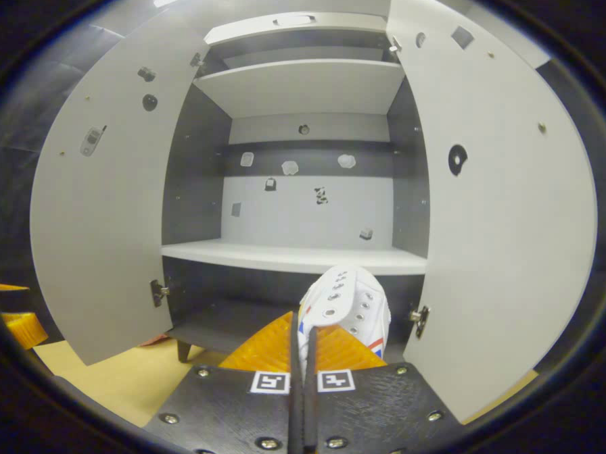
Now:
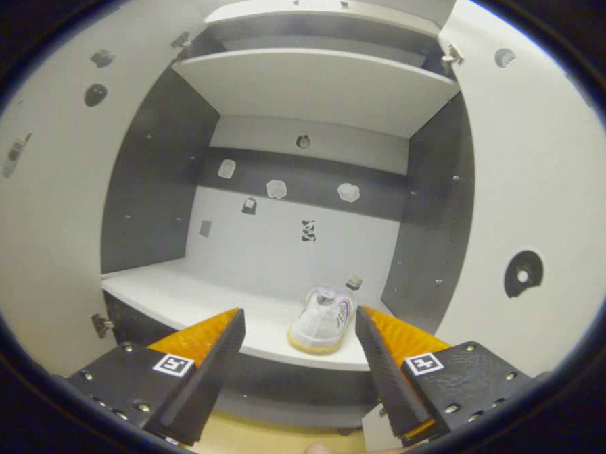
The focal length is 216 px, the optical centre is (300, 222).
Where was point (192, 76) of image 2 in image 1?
[208, 90]
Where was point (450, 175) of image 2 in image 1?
[413, 130]
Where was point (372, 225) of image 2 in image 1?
[370, 184]
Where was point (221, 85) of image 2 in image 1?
[232, 94]
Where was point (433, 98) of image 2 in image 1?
[392, 81]
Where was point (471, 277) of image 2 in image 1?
[435, 180]
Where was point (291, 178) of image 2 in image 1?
[299, 157]
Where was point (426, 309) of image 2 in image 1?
[421, 224]
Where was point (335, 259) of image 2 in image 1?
[347, 215]
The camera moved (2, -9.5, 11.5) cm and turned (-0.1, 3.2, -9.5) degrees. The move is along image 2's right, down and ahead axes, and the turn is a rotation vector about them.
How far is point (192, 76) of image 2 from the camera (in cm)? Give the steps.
In image 1: (208, 90)
Lens distortion: too large to triangulate
Depth by eye: about 29.3 cm
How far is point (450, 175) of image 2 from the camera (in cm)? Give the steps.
In image 1: (413, 130)
Lens distortion: too large to triangulate
Depth by eye: about 24.5 cm
